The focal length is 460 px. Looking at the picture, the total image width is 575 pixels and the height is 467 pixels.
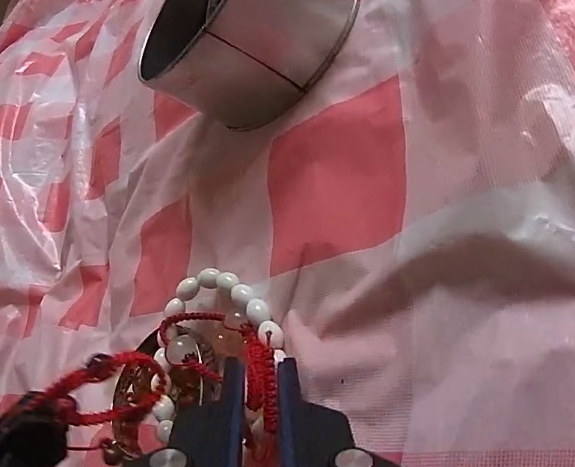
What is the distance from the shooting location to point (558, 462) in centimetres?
6.3

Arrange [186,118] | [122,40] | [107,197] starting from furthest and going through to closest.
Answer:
[122,40] → [107,197] → [186,118]

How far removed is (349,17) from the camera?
0.163 m

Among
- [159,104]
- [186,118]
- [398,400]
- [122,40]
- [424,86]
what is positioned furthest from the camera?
[122,40]

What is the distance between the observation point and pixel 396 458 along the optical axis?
0.090 meters

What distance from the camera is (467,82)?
108 millimetres

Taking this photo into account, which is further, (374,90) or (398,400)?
(374,90)

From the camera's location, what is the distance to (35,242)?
0.393 meters

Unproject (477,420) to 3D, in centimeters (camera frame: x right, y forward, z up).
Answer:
(3.8, 8.0, -3.6)

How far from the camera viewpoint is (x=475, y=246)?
9.5 centimetres

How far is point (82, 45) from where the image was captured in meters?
0.483

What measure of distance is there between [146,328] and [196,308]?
60 millimetres

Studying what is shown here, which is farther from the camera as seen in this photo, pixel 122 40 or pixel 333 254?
pixel 122 40

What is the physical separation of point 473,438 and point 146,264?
0.193m

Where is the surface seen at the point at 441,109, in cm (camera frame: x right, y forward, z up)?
(4.1, 11.4, 3.3)

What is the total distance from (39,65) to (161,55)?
41.7 cm

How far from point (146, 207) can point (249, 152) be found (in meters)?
0.093

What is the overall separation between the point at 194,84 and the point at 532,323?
0.146 metres

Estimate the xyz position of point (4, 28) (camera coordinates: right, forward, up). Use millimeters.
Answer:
(-442, 579, 338)

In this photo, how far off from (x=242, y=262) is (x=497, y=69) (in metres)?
0.108

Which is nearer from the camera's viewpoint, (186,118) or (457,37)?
(457,37)

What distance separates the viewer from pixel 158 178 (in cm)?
25.1

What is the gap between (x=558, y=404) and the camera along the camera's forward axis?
68mm
